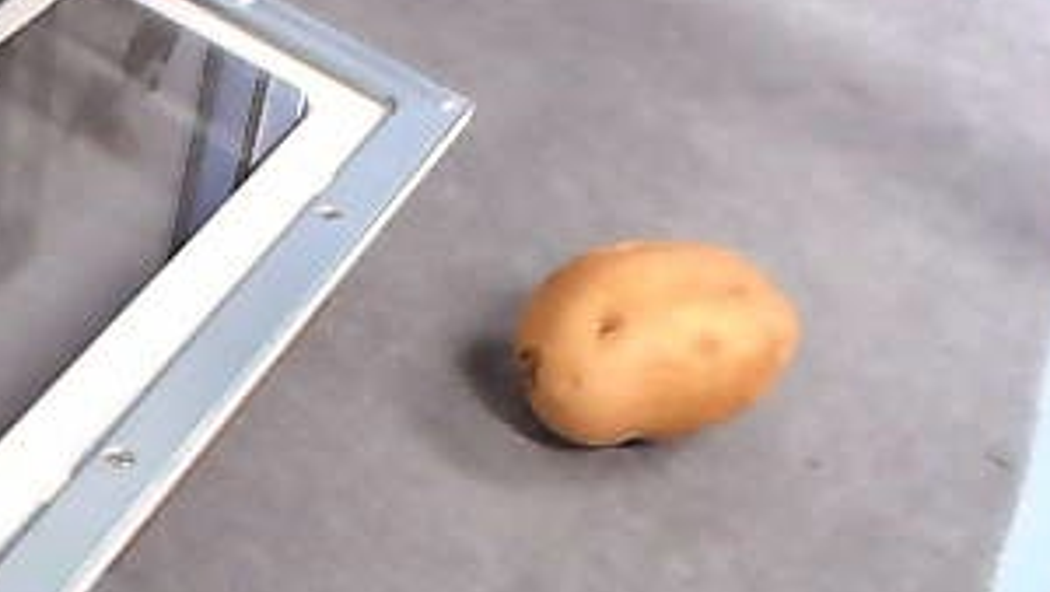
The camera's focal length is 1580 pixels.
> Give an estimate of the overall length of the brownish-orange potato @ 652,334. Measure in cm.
around 8.9 centimeters
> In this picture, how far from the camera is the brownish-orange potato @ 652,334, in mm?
Somewhere near 477 millimeters.
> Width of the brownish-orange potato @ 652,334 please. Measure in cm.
I'd say 6.0 centimeters.
